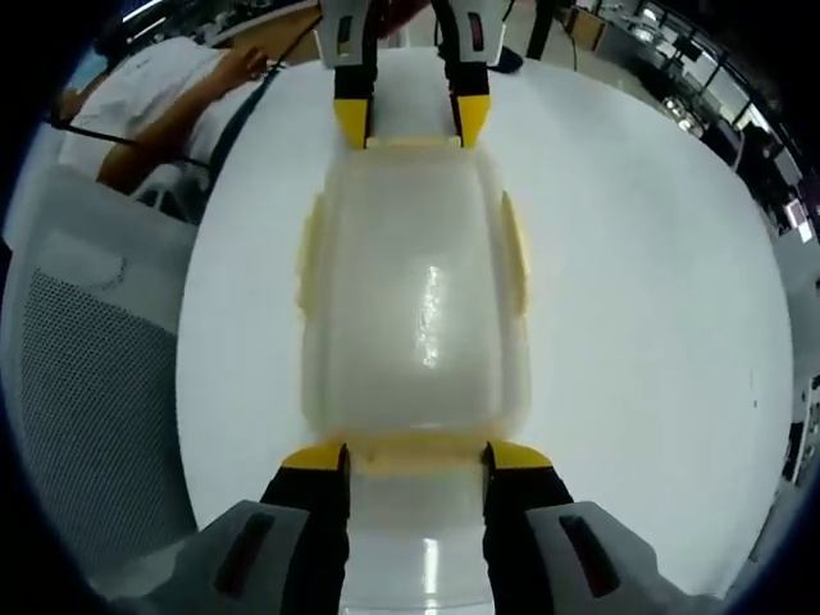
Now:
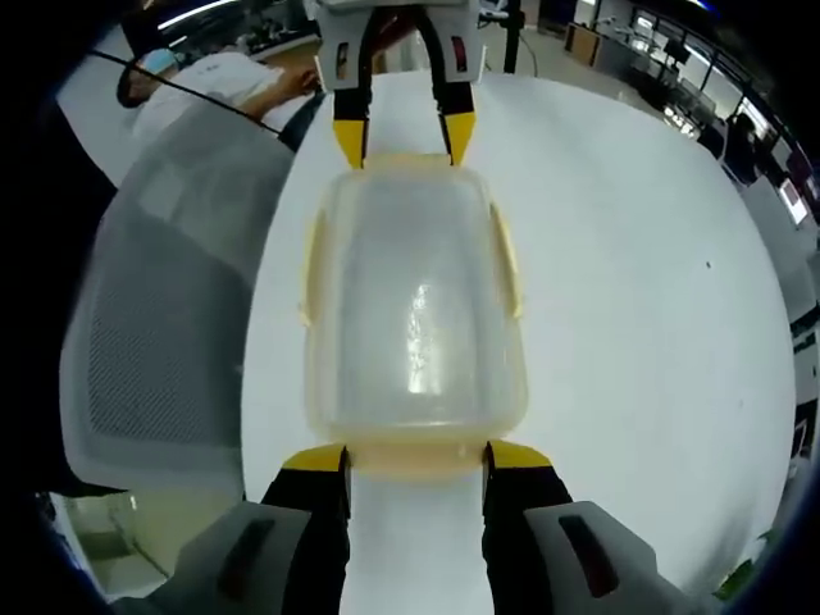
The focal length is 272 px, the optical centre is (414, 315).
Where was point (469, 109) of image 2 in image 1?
moved
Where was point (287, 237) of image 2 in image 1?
[207, 467]
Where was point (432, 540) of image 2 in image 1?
out of view
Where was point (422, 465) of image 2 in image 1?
moved
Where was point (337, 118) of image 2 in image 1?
moved
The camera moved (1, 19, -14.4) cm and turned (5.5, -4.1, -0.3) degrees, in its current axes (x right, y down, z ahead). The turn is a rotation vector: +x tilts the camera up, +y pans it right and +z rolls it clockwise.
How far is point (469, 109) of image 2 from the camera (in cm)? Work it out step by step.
Same point in image 1: it moved, so can't triangulate
Depth ≈ 13.7 cm
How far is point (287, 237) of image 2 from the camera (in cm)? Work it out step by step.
Same point in image 1: (207, 467)
Lens distortion: too large to triangulate
Depth ≈ 25.8 cm
